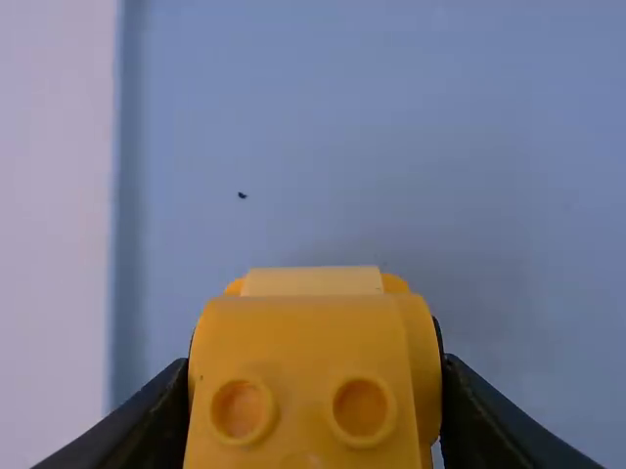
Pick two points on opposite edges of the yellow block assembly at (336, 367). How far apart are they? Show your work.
Physical span ≈ 5.0 cm
Edge pixels: (189, 367), (439, 367)
Span in the image = 439 − 189 = 250 px
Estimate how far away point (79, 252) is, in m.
0.146
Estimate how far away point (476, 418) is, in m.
0.068
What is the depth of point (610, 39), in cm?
16.3
